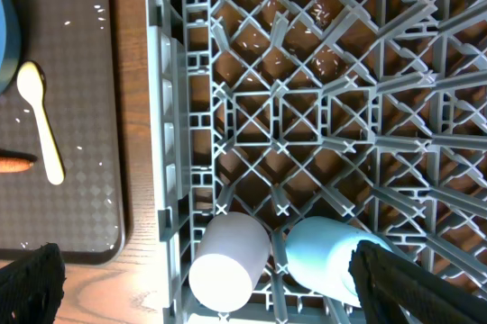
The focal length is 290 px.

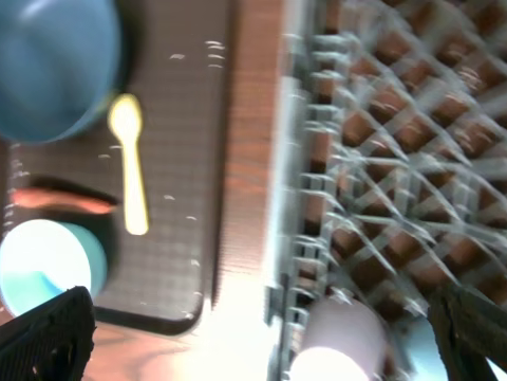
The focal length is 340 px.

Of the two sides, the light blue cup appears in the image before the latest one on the right.
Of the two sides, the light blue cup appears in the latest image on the left.
